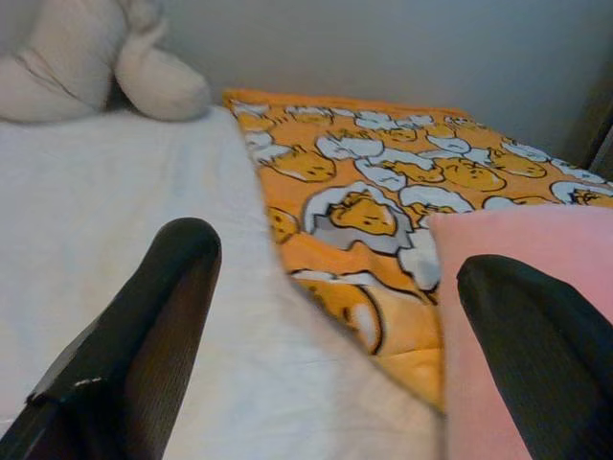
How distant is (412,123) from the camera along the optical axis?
107.4cm

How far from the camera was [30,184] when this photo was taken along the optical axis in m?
0.57

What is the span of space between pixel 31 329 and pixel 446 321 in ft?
1.18

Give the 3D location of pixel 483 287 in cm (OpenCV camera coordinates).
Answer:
(4.2, 1.4, 9.5)

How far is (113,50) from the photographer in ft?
2.72

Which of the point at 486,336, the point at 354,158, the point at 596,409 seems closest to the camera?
the point at 596,409

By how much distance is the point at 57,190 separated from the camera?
56.4 cm

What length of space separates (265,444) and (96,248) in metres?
0.31

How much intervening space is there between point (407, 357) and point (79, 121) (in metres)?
0.81

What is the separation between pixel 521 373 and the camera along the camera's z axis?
79 millimetres

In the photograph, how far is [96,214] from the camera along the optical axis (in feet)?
1.71

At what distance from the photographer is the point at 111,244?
468 mm

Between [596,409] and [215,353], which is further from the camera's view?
[215,353]

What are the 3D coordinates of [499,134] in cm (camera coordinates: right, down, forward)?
(52.7, -26.5, 109.2)

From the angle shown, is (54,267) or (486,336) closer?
(486,336)

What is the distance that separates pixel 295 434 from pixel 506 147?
93.6 centimetres

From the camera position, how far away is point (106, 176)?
61.8cm

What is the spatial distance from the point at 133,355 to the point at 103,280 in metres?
0.41

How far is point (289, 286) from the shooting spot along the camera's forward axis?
0.44m

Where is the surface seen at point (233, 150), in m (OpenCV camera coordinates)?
(-0.153, -0.154, 0.767)

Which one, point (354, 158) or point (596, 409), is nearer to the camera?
point (596, 409)

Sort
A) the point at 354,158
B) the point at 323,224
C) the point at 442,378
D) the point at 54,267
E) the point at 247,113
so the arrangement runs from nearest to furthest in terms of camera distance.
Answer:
1. the point at 442,378
2. the point at 54,267
3. the point at 323,224
4. the point at 354,158
5. the point at 247,113

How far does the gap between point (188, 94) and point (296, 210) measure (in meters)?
0.47
